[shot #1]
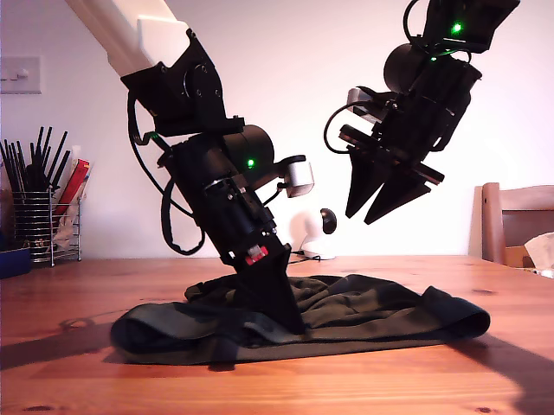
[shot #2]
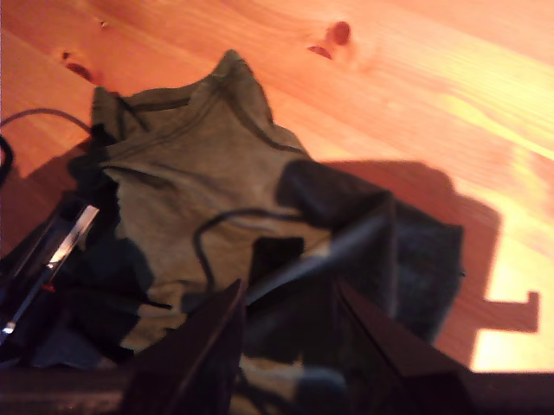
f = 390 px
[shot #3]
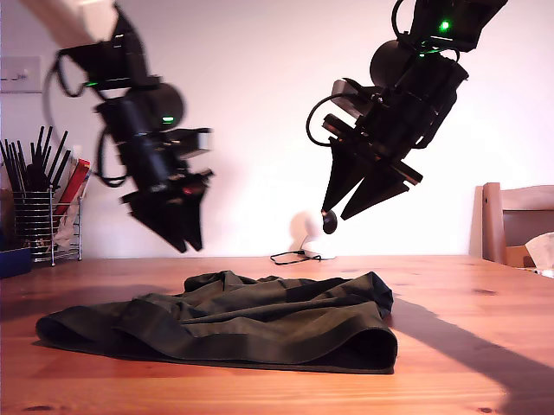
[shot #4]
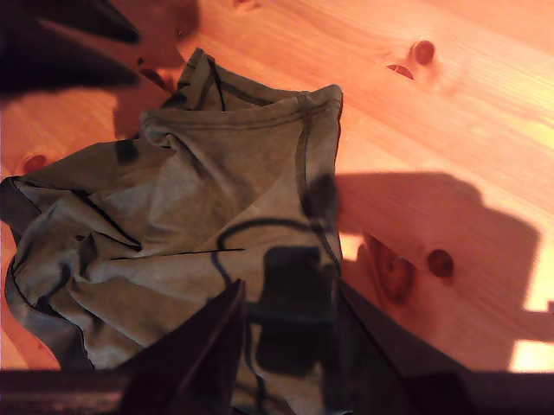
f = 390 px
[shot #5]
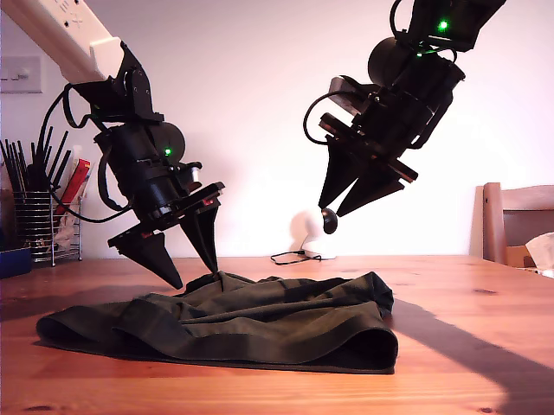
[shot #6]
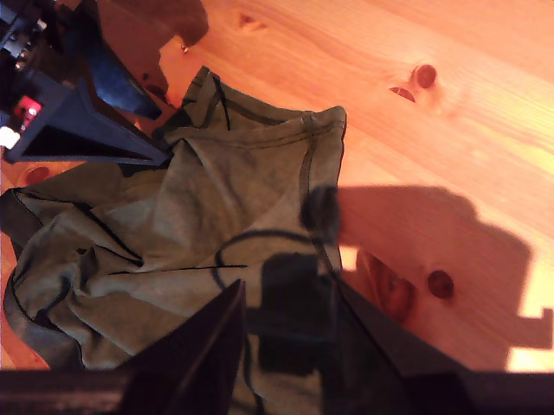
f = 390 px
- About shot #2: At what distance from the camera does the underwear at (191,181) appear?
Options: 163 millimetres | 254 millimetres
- 254 millimetres
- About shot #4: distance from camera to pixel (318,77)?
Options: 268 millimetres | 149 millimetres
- 268 millimetres
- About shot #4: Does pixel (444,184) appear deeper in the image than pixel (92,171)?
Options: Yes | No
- No
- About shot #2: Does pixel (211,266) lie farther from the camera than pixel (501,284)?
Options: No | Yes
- Yes
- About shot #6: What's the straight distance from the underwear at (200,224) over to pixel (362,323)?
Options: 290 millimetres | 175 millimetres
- 175 millimetres
